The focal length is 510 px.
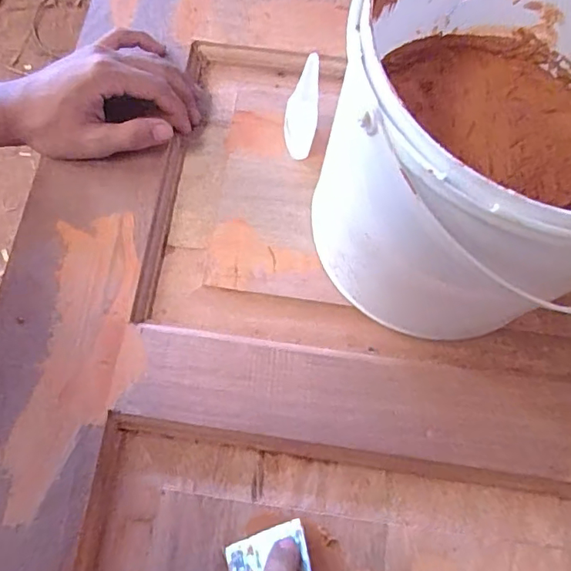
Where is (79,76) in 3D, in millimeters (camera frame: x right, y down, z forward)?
(-144, -147, 345)

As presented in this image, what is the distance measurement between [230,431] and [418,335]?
0.144 meters

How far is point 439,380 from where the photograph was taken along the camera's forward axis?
0.347 meters

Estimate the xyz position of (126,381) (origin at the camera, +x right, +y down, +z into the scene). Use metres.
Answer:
(-0.106, 0.063, 0.334)

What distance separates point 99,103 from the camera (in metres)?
0.357

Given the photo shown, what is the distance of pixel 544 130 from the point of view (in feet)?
1.050

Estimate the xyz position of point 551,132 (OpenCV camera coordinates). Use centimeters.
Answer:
(16.1, -9.4, 32.0)

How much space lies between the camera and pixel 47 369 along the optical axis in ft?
1.100

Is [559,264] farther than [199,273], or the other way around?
[199,273]

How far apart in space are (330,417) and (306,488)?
0.156ft

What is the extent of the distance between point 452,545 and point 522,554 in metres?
0.041

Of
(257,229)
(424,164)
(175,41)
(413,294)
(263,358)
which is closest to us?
(424,164)

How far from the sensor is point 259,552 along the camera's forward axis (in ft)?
1.015

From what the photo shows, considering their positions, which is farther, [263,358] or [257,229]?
[257,229]

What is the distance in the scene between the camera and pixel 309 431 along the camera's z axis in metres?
0.332

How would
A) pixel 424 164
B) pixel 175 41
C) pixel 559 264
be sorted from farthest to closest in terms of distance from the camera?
pixel 175 41, pixel 559 264, pixel 424 164

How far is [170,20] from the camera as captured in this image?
1.410ft

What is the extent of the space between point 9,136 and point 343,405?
0.303m

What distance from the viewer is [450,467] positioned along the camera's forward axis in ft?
1.105

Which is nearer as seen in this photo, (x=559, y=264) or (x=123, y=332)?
(x=559, y=264)

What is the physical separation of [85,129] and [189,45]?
5.02 inches

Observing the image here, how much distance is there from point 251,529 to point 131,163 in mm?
271

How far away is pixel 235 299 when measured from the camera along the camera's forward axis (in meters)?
0.367
